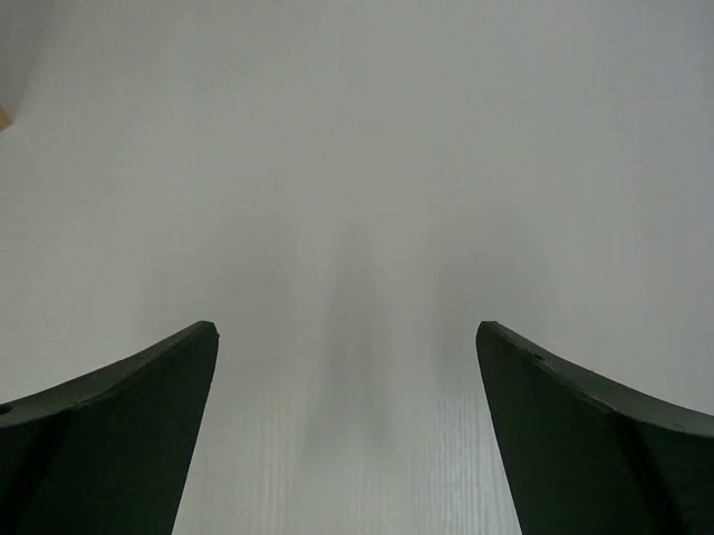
Operator: From the camera, how far is the surface at (x=503, y=422)?
Robot: 124 mm
Operator: Is the surface at (x=37, y=302) less than 400 mm from the camera?
Robot: yes
Operator: Would the surface at (x=51, y=46) be more than 200 mm from the camera in this shot?
Robot: yes
Operator: quick check: the surface at (x=70, y=51) or the surface at (x=708, y=271) closer to cam?
Robot: the surface at (x=708, y=271)
Operator: How far does the surface at (x=698, y=234) lie from the point of view of this shot?
Robot: 326 mm
Operator: What depth does the camera see the surface at (x=209, y=157) at?
Robot: 348 mm
Operator: How far apart are the surface at (x=51, y=46) and the surface at (x=708, y=271) in real space, point to point?
Robot: 571 mm
Operator: Any idea how far the surface at (x=70, y=51) is from the surface at (x=209, y=157)?
Robot: 174 mm
